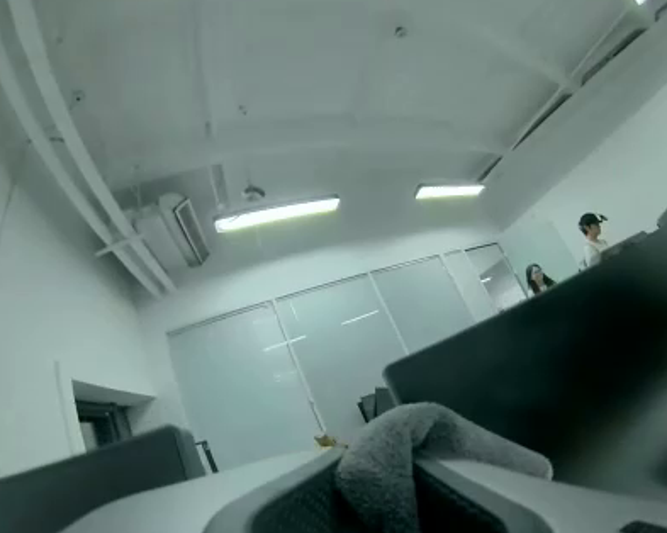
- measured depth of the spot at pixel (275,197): 132in
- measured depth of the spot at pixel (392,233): 140in
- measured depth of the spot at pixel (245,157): 101in
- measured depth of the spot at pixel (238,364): 94in
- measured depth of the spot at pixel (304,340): 103in
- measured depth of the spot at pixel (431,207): 158in
